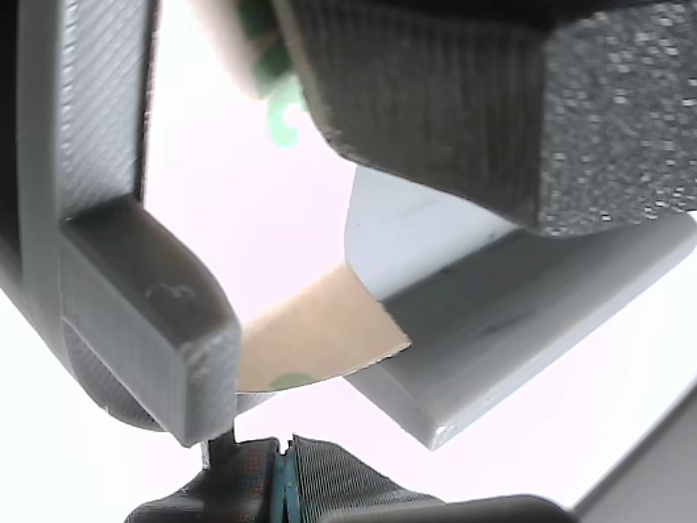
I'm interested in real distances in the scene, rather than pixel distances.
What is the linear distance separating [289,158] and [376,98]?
2.8 cm

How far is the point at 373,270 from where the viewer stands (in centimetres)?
13.0

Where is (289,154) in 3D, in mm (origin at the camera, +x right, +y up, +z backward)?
(-7, 12, -100)

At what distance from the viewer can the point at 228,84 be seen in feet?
0.285

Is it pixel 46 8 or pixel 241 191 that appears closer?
pixel 46 8

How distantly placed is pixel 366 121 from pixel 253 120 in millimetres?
19

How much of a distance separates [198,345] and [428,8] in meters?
0.032

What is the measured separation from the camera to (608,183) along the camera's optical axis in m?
0.075

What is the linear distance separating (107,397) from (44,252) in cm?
2.2

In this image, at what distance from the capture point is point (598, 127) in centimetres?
6.7

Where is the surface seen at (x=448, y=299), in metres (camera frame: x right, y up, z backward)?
(0.015, -0.006, -0.140)

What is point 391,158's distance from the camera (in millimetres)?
81

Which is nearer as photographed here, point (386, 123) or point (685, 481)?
point (386, 123)

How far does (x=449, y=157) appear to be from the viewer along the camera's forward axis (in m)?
0.077

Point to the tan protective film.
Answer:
(314, 339)

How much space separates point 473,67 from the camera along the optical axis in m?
0.065

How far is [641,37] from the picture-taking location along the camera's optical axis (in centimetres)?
5.8

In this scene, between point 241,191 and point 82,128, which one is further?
point 241,191
